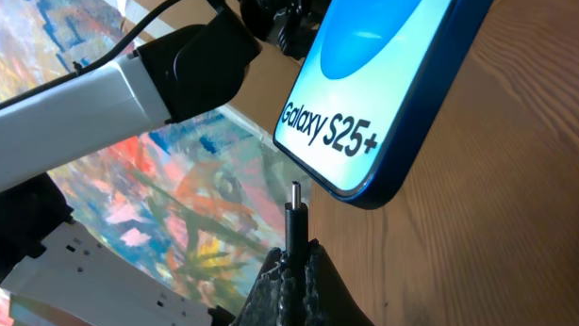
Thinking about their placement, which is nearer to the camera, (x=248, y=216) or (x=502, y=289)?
(x=502, y=289)

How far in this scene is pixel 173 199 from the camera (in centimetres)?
106.7

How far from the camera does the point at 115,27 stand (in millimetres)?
751

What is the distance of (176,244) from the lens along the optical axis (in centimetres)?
121.3

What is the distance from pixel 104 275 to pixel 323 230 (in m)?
0.402

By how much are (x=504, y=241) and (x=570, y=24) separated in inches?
12.51

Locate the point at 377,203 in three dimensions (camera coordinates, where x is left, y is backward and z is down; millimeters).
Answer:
(-19, -65, 9)

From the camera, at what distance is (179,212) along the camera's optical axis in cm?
110.2

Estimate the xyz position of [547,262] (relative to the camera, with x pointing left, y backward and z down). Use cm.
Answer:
(-22.4, -26.6, 8.7)

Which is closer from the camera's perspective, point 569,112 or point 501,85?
point 569,112

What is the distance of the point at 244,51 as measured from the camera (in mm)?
202

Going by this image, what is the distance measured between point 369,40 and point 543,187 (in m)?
0.327

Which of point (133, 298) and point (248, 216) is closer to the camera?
point (133, 298)

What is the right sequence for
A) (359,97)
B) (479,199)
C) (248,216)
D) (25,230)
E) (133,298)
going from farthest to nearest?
1. (248,216)
2. (479,199)
3. (133,298)
4. (25,230)
5. (359,97)

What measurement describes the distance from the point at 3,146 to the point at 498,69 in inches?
23.46

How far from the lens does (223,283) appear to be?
1.321 m

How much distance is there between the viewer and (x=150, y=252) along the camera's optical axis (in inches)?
49.81

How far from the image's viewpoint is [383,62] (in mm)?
73

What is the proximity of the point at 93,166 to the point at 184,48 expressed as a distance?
1.031m

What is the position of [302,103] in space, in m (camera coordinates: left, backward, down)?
(-0.005, -0.113, -0.022)

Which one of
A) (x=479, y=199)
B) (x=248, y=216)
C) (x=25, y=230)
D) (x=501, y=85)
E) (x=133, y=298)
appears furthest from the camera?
(x=248, y=216)

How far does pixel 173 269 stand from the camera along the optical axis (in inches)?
51.94

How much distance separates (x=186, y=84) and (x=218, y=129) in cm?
67.8
